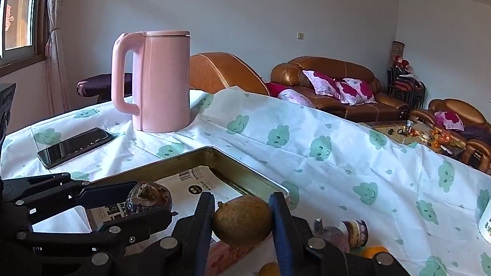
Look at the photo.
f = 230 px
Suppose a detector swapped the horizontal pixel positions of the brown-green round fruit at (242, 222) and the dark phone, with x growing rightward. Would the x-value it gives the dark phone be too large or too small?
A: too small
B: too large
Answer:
B
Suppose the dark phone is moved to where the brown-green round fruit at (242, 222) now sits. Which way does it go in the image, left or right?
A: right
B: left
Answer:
A
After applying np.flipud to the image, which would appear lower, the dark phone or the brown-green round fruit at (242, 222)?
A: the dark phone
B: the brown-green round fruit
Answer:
A
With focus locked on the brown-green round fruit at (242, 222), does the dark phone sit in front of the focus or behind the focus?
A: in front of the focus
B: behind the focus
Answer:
B
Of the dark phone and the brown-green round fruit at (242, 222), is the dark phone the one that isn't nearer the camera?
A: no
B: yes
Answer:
B
